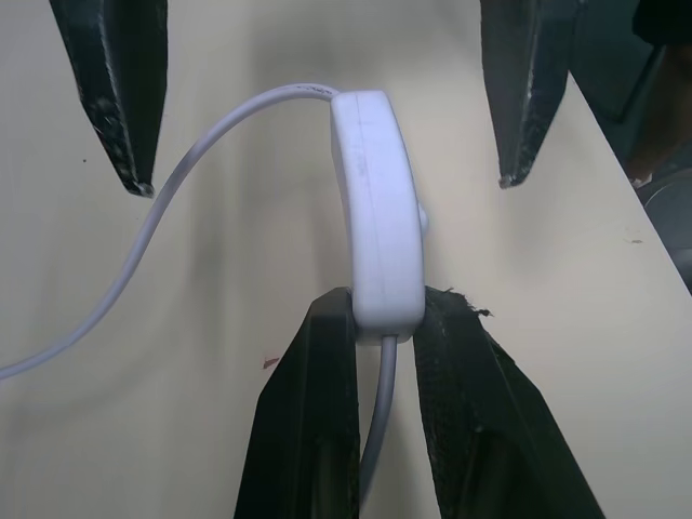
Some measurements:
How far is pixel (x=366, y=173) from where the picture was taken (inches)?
3.2 in

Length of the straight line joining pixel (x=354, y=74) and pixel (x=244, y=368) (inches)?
6.7 in

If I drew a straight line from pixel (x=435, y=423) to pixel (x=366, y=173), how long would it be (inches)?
1.9 in

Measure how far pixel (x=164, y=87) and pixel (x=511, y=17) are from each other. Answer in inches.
3.1 in

